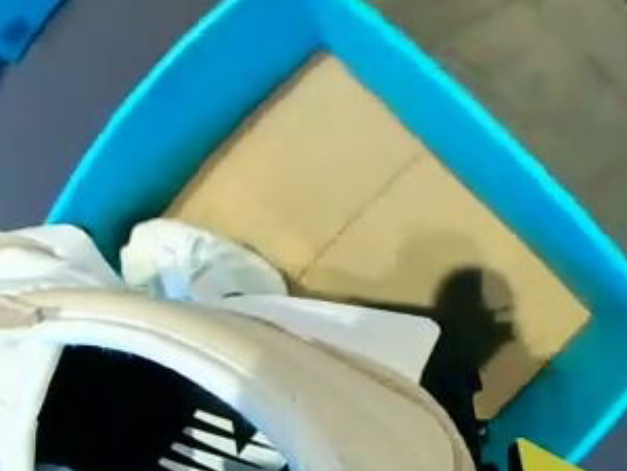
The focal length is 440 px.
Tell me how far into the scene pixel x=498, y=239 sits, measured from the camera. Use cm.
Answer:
34.9
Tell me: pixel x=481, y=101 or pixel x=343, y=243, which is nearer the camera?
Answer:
pixel x=343, y=243
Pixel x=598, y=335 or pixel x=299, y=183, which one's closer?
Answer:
pixel x=598, y=335
